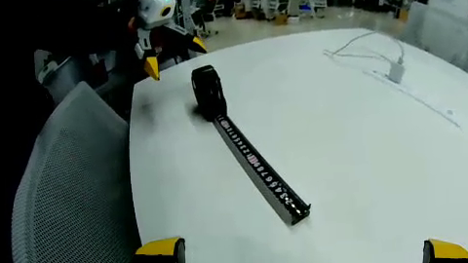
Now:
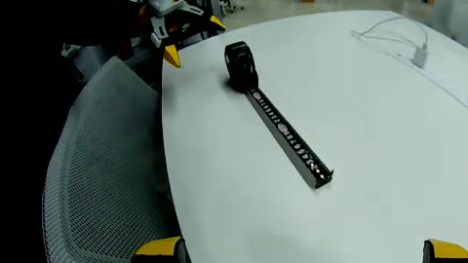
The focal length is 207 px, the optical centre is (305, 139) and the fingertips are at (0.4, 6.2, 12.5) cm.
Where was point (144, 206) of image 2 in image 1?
[112, 247]
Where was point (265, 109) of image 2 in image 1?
[234, 139]
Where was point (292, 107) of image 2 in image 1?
[264, 134]
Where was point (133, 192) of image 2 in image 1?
[99, 232]
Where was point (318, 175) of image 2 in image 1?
[294, 210]
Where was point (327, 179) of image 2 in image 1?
[304, 214]
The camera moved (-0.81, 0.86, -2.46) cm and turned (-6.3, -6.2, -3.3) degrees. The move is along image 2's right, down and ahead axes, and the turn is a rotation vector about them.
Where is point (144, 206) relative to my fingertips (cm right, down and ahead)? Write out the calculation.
Same point in image 1: (112, 247)
Lens distortion: too large to triangulate
Depth ≈ 19.1 cm
Right of the camera ≈ -20.1 cm
Down from the camera ≈ 8.3 cm
From the fingertips = (right, down, depth) - fingertips = (-20.1, 8.3, 19.1) - (0.4, 6.2, 12.5) = (-20.5, 2.1, 6.6) cm
Between the fingers? no
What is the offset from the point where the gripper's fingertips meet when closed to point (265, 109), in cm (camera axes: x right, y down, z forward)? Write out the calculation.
Same point in image 1: (234, 139)
Lens distortion: small
With the camera's turn undone = (234, 139) rotated by (6.3, 6.2, 3.3) degrees = (259, 113)
Disparity in x = 259 - 265 = -6 px, too small to triangulate
Depth ≈ 31.9 cm
Right of the camera = (x - centre x) · depth / focal length = (265 - 305) · 31.9 / 207 = -6.2 cm
Down from the camera = (y - centre y) · depth / focal length = (109 - 139) · 31.9 / 207 = -4.6 cm
From the fingertips = (right, down, depth) - fingertips = (-6.2, -4.6, 31.9) - (0.4, 6.2, 12.5) = (-6.6, -10.8, 19.4) cm
Between the fingers? no
